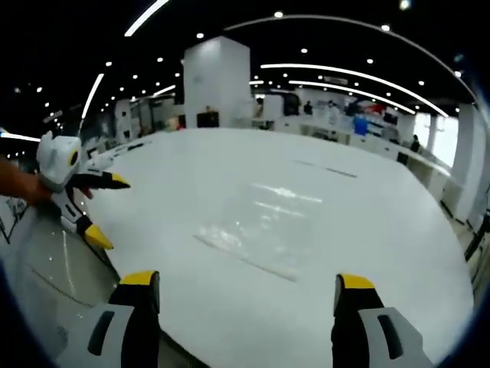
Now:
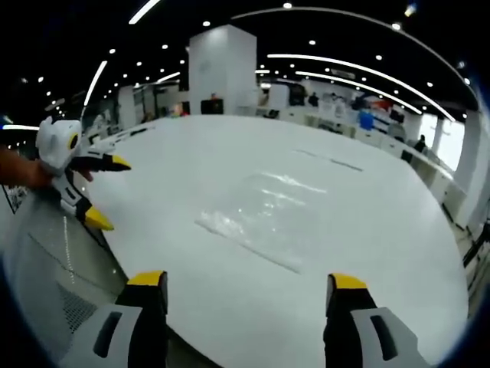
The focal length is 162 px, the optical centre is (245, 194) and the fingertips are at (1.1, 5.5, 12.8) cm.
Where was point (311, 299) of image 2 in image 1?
[309, 306]
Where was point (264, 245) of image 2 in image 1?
[261, 256]
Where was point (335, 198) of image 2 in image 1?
[331, 207]
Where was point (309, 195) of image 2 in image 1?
[305, 205]
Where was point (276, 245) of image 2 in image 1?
[273, 256]
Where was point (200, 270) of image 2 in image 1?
[198, 283]
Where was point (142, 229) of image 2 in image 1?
[142, 245]
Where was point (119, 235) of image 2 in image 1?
[119, 253]
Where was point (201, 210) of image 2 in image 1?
[199, 225]
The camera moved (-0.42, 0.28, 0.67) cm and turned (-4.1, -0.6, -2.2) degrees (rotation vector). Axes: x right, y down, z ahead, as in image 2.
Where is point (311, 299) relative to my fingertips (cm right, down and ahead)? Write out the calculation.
Match in image 1: (309, 306)
Lens distortion: too large to triangulate
Depth ≈ 14.3 cm
Right of the camera ≈ 7.4 cm
Down from the camera ≈ 11.8 cm
From the fingertips = (right, down, depth) − fingertips = (7.4, 11.8, 14.3) − (1.1, 5.5, 12.8) = (6.3, 6.3, 1.5) cm
If I closed now, would that point be between the fingertips? no
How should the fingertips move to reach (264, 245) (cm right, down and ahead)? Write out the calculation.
Match in image 1: (261, 256)
Lens distortion: small
With the camera's turn undone = (261, 256) rotated by (4.1, 0.6, 2.2) degrees = (260, 244)
Parallax in x = 260 − 264 = -4 px, too small to triangulate
Depth ≈ 21.1 cm
Right of the camera ≈ 2.5 cm
Down from the camera ≈ 6.9 cm
From the fingertips = (right, down, depth) − fingertips = (2.5, 6.9, 21.1) − (1.1, 5.5, 12.8) = (1.4, 1.4, 8.3) cm
If I closed now, would that point be between the fingertips? no
